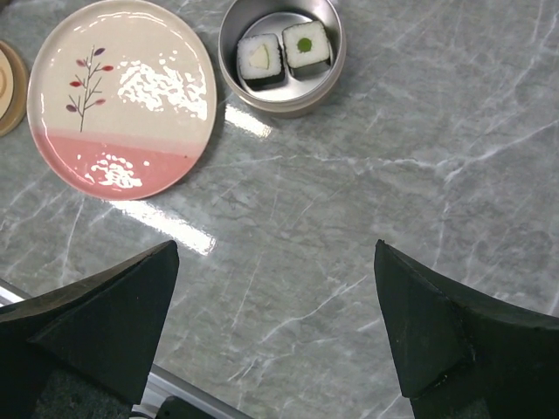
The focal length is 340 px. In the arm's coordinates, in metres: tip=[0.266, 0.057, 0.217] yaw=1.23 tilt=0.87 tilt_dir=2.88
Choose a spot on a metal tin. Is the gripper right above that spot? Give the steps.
Metal tin: pixel (249, 17)
Going straight down, the gripper lands at: (301, 223)
Error right in the picture ≈ -0.049 m
Error up in the picture ≈ 0.201 m
Picture right, in the arm's axes = (cos(yaw), sin(yaw)) = (cos(1.23), sin(1.23)) = (0.334, 0.942)
Picture up, in the arm's axes = (-sin(yaw), cos(yaw)) = (-0.942, 0.334)
Move = error right * picture right + error up * picture up = -0.049 * (0.334, 0.942) + 0.201 * (-0.942, 0.334) = (-0.206, 0.021) m
Target = tip + move = (0.266, 0.057) + (-0.206, 0.021) = (0.060, 0.078) m
Length of the move = sqrt((-0.206)^2 + 0.021^2) = 0.207 m
Lined up (within 0.02 m)? 0.207 >= 0.02, so no
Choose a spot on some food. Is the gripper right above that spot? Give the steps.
Food: pixel (258, 52)
Going straight down, the gripper lands at: (301, 223)
Error right in the picture ≈ -0.038 m
Error up in the picture ≈ 0.165 m
Picture right, in the arm's axes = (cos(yaw), sin(yaw)) = (cos(1.23), sin(1.23)) = (0.334, 0.942)
Picture up, in the arm's axes = (-sin(yaw), cos(yaw)) = (-0.942, 0.334)
Move = error right * picture right + error up * picture up = -0.038 * (0.334, 0.942) + 0.165 * (-0.942, 0.334) = (-0.168, 0.019) m
Target = tip + move = (0.266, 0.057) + (-0.168, 0.019) = (0.098, 0.076) m
Length of the move = sqrt((-0.168)^2 + 0.019^2) = 0.169 m
Lined up (within 0.02 m)? 0.169 >= 0.02, so no
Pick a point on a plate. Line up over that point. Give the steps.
Plate: pixel (123, 96)
Going straight down, the gripper lands at: (301, 223)
Error right in the picture ≈ -0.188 m
Error up in the picture ≈ 0.135 m
Picture right, in the arm's axes = (cos(yaw), sin(yaw)) = (cos(1.23), sin(1.23)) = (0.334, 0.942)
Picture up, in the arm's axes = (-sin(yaw), cos(yaw)) = (-0.942, 0.334)
Move = error right * picture right + error up * picture up = -0.188 * (0.334, 0.942) + 0.135 * (-0.942, 0.334) = (-0.190, -0.132) m
Target = tip + move = (0.266, 0.057) + (-0.190, -0.132) = (0.076, -0.075) m
Length of the move = sqrt((-0.190)^2 + (-0.132)^2) = 0.231 m
Lined up before the move (within 0.02 m)? 0.231 >= 0.02, so no
